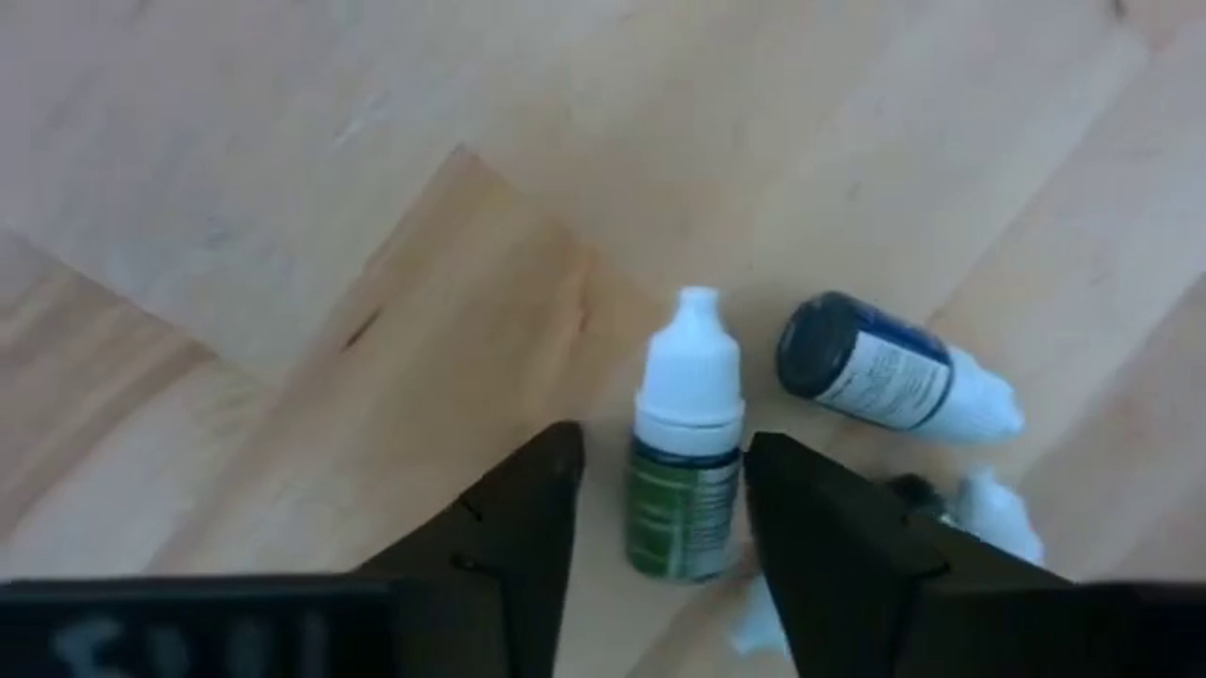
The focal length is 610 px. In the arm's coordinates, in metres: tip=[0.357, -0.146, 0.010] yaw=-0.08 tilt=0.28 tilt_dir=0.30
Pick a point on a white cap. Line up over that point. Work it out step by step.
White cap: pixel (688, 398)
Where the gripper would land: (664, 451)
Offset right in the picture ≈ -0.001 m
Offset up in the picture ≈ 0.016 m
Picture right, in the arm's axes = (cos(yaw), sin(yaw)) = (cos(-0.08), sin(-0.08)) = (0.997, -0.080)
Picture up, in the arm's axes = (-sin(yaw), cos(yaw)) = (0.080, 0.997)
Move = offset right · picture right + offset up · picture up = -0.001 · (0.997, -0.080) + 0.016 · (0.080, 0.997) = (0.000, 0.016) m
Goal = tip + move = (0.357, -0.146) + (0.000, 0.016) = (0.357, -0.130) m
Distance to move = √(0.000² + 0.016²) = 0.016 m
Already lined up (within 0.02 m)? 0.016 < 0.02, so yes
